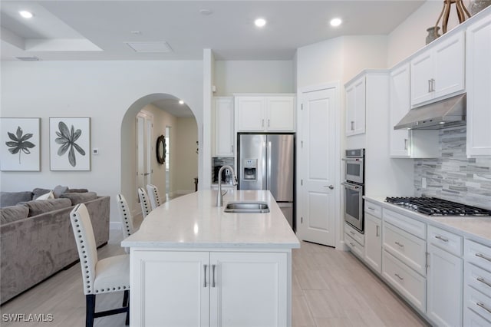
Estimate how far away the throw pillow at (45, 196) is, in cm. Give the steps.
Opposite edges: (35, 198), (54, 196)
Real size: about 24.8 cm
Size in the image = sqrt((54 - 35)^2 + (198 - 196)^2) = 19 px
Focal length: about 280 px
Distance = focal length * real size / size in the image = 280 * 24.8 / 19 = 365.5 cm
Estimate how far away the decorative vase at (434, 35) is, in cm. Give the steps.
Opposite edges: (439, 26), (425, 44)
Real size: about 21.2 cm
Size in the image = sqrt((439 - 425)^2 + (44 - 26)^2) = 23 px
Distance = focal length * real size / size in the image = 280 * 21.2 / 23 = 258.1 cm
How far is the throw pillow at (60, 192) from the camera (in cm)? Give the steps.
Opposite edges: (54, 197), (68, 186)
Real size: about 25.6 cm
Size in the image = sqrt((68 - 54)^2 + (197 - 186)^2) = 18 px
Distance = focal length * real size / size in the image = 280 * 25.6 / 18 = 398.2 cm
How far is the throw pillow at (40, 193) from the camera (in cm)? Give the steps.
Opposite edges: (32, 199), (50, 189)
Real size: about 33.0 cm
Size in the image = sqrt((50 - 32)^2 + (199 - 189)^2) = 21 px
Distance = focal length * real size / size in the image = 280 * 33.0 / 21 = 440.0 cm
